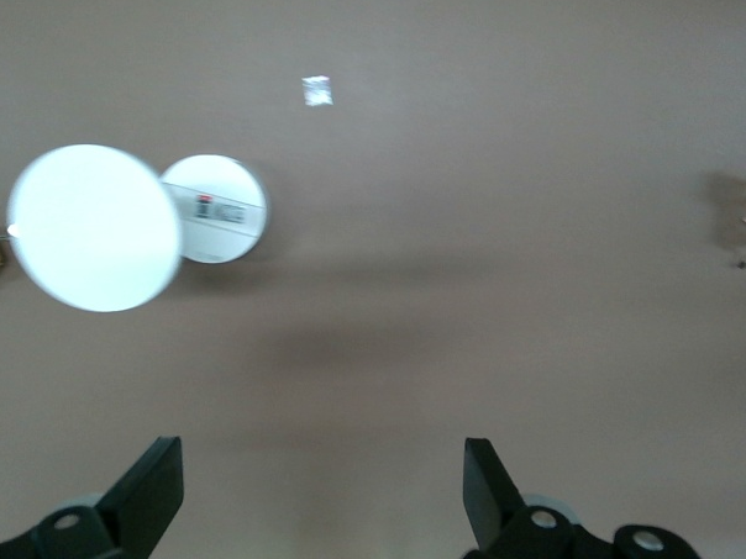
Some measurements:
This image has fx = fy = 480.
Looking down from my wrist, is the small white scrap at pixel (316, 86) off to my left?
Yes.
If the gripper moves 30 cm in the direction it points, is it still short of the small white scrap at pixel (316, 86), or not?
Yes.
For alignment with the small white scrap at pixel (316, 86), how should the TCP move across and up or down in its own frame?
3.2 cm left and 22.9 cm up.
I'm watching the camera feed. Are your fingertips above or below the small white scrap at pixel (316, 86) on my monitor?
Below.
